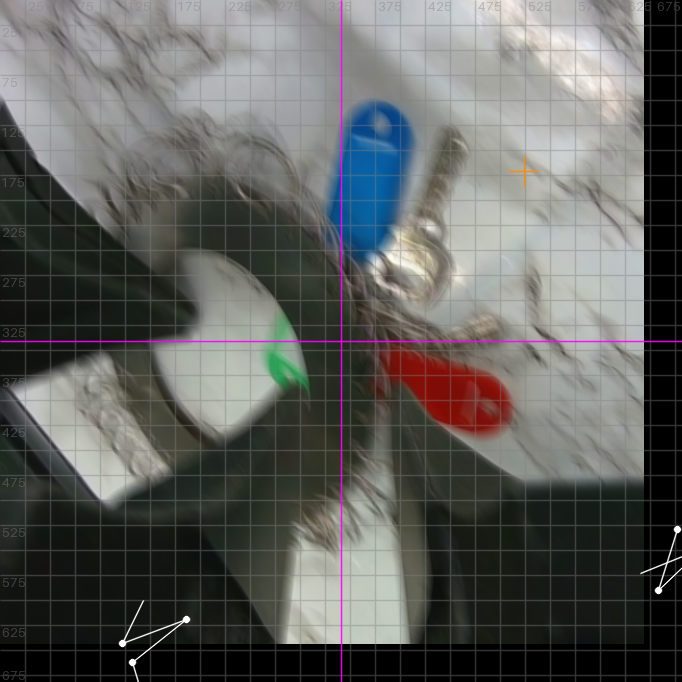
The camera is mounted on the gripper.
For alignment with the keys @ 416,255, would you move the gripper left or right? right
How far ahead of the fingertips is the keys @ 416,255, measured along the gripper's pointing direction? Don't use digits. forty-three millimetres
